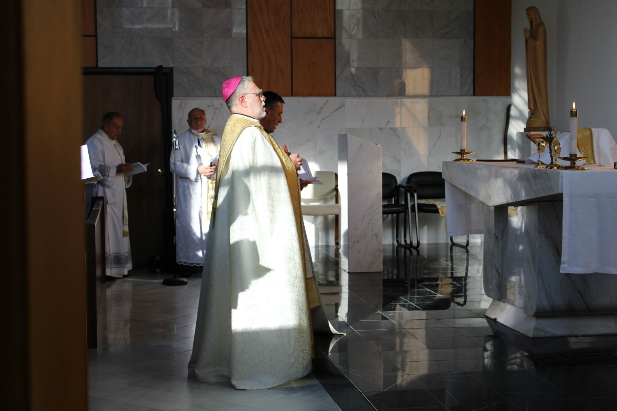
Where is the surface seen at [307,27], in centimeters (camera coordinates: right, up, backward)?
(-2, 259, -924)

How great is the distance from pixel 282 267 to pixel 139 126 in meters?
5.59

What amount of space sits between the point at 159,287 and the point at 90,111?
302 cm

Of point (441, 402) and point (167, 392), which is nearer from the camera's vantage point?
point (441, 402)

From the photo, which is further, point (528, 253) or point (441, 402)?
point (528, 253)

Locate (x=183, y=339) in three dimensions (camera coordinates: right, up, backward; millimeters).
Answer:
(-896, -967, -4570)

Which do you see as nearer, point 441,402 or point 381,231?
point 441,402

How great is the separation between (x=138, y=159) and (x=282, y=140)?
2026mm

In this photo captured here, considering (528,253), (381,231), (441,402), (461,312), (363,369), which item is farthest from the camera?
(381,231)

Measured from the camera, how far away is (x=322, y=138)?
9.20 m

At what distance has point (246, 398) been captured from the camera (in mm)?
3334

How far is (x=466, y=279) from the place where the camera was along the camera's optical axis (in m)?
6.10

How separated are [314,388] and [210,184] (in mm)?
4113

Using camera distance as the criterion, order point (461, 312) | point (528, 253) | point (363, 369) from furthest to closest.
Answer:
point (461, 312)
point (528, 253)
point (363, 369)

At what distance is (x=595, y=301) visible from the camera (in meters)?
3.93

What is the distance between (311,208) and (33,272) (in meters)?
7.81

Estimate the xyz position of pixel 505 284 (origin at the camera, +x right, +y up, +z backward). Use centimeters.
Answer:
(130, -52, -420)

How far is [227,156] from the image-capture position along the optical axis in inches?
139

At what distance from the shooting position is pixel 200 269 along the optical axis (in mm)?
7398

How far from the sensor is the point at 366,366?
338 centimetres

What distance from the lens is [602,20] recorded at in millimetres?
7055

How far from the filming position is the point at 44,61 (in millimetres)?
332

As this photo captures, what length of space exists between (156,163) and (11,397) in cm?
853
